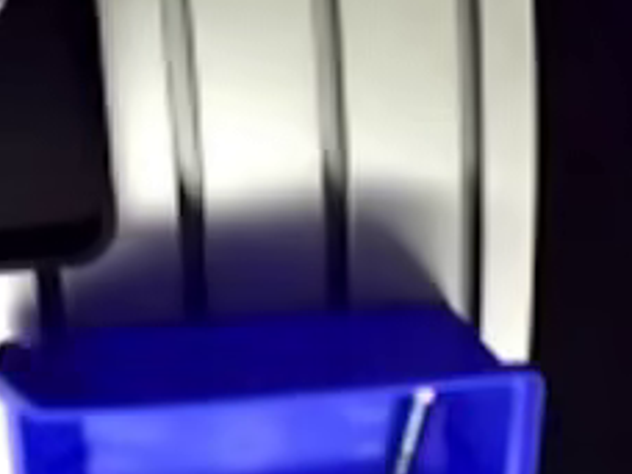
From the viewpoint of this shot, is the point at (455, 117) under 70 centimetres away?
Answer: yes
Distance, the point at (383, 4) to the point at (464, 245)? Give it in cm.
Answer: around 9.3 centimetres
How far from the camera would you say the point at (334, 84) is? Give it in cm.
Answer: around 36.3 centimetres
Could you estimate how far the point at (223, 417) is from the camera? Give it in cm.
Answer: around 37.8 centimetres
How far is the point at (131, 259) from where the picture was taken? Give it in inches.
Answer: around 14.2 inches
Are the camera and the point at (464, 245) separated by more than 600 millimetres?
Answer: no
